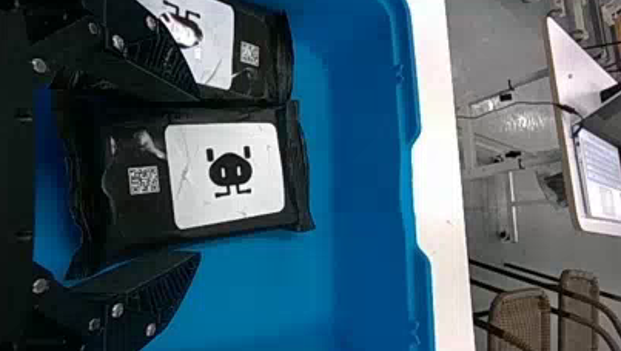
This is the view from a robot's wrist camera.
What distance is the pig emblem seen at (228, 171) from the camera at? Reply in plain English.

The pig emblem seen at (228, 171) lies at roughly 195 mm from the camera.

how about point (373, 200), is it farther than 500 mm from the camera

no

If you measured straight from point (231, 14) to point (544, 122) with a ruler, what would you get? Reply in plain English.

Between point (231, 14) and point (544, 122), the distance is 3230 mm.

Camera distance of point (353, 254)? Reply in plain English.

The camera's distance to point (353, 254) comes out to 253 mm.

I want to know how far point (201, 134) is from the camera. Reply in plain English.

The distance from the camera to point (201, 134) is 187 mm.

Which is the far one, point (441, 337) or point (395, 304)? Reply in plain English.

Ranking point (441, 337) and point (395, 304) by depth, the farther comes out as point (441, 337).

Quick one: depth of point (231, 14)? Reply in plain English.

Point (231, 14) sits 214 mm from the camera.

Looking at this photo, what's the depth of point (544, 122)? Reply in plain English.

From the lens, point (544, 122) is about 2730 mm away.

